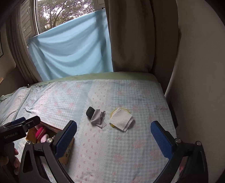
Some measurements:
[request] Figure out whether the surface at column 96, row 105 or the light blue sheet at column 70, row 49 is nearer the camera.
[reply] The surface at column 96, row 105 is closest.
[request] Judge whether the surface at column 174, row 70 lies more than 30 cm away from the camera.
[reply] Yes
